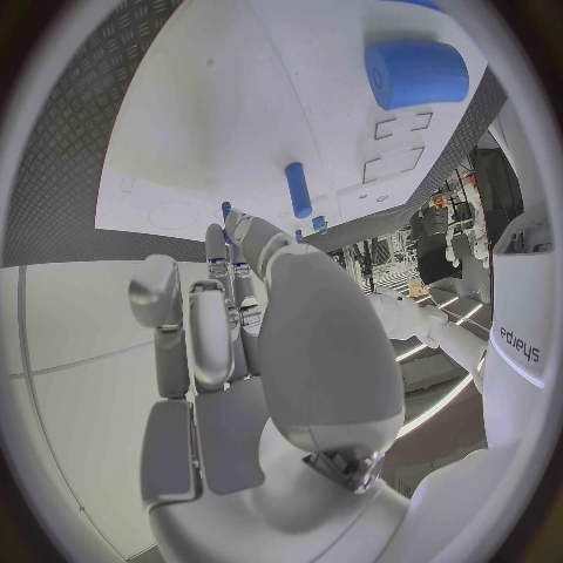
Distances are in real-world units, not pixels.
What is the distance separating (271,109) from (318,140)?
0.051m

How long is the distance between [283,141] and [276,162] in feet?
0.077

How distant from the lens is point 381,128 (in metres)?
0.092

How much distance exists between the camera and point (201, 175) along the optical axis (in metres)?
0.125

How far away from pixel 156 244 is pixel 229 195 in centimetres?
16.2

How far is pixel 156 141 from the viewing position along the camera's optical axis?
7.6 cm

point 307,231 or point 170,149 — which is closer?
point 170,149

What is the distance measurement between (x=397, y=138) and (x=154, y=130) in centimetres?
19.8

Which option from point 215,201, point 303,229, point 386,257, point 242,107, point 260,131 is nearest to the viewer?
point 242,107

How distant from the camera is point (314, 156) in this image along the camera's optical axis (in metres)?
0.135

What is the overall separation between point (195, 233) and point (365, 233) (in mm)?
544

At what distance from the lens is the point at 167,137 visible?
7.8 centimetres

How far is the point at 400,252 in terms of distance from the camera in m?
2.375

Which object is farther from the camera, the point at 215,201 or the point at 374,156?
the point at 215,201

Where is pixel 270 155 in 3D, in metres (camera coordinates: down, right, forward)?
(-0.091, -0.005, 0.125)

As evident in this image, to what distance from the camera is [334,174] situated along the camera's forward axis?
16.6 centimetres

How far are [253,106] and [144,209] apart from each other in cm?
14.6

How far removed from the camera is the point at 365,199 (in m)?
0.235

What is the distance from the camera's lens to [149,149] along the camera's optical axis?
3.10 inches

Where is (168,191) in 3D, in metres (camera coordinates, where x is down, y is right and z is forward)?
(-0.072, -0.108, 0.128)

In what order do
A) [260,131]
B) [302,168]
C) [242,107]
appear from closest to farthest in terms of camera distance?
[242,107] < [260,131] < [302,168]

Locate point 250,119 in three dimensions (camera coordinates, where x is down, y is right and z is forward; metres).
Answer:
(-0.091, -0.018, 0.088)

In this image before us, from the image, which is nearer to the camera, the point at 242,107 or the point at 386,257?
the point at 242,107
